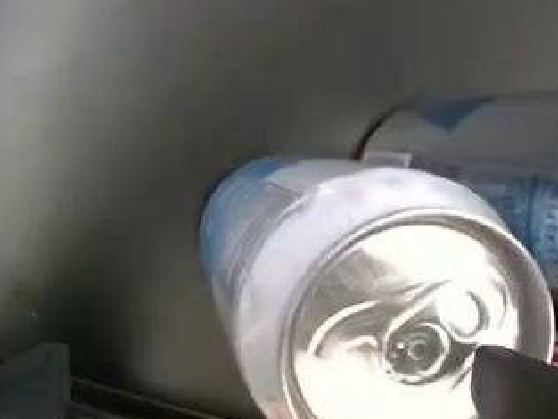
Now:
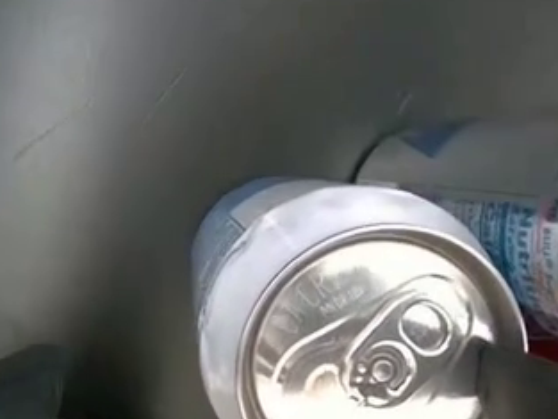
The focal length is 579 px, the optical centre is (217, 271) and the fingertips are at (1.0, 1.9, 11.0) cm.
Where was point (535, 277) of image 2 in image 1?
out of view
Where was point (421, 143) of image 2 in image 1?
[438, 118]
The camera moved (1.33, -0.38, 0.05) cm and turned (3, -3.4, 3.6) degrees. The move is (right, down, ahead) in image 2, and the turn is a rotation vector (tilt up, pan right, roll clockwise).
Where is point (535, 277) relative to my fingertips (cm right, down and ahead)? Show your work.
Match in image 1: out of view, so can't triangulate
Depth by eye ≈ 10.2 cm
Right of the camera = (x − centre x) × depth / focal length = (535 − 217) × 10.2 / 579 = 5.6 cm
Down from the camera = (y − centre y) × depth / focal length = (277 − 271) × 10.2 / 579 = 0.1 cm
Offset = (right, down, depth) − fingertips = (5.6, 0.1, 10.2) − (1.0, 1.9, 11.0) = (4.6, -1.8, -0.8) cm
Between the fingers? no
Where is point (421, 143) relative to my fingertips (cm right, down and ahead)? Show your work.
Match in image 1: (438, 118)
Lens distortion: small
With the camera's turn undone = (438, 118) rotated by (-3, 3.4, -3.6) degrees = (466, 132)
Parallax in x = 466 − 421 = 45 px
Pixels from centre = 466 − 217 = 249 px
Depth = (focal length × move right − pixels from centre × move ahead) / parallax = (579 × 1.33 − 249 × 0.05) / 45 = (770.07 − 12.45) / 45 = 757.62 / 45 = 16.8 cm
Right of the camera = (x − centre x) × depth / focal length = (421 − 217) × 16.8 / 579 = 5.9 cm
Down from the camera = (y − centre y) × depth / focal length = (143 − 271) × 16.8 / 579 = -3.7 cm
Offset = (right, down, depth) − fingertips = (5.9, -3.7, 16.8) − (1.0, 1.9, 11.0) = (4.9, -5.6, 5.8) cm
Between the fingers? no
